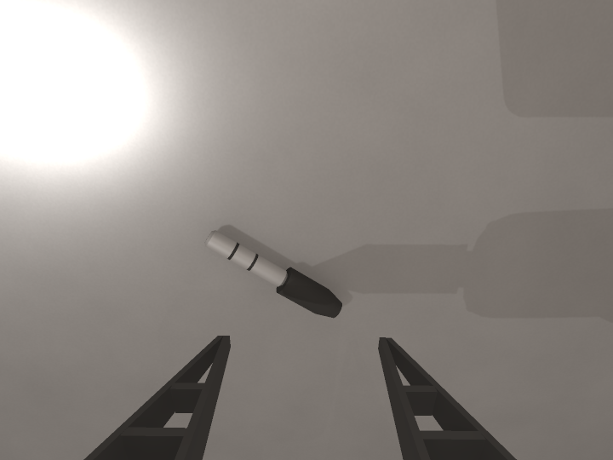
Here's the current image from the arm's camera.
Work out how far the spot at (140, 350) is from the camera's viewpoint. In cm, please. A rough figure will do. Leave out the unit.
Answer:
14
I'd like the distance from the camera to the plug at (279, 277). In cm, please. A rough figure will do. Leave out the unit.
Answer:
11
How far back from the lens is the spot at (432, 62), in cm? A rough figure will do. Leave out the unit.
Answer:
9
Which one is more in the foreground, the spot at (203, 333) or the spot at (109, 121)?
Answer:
spot at (109, 121)
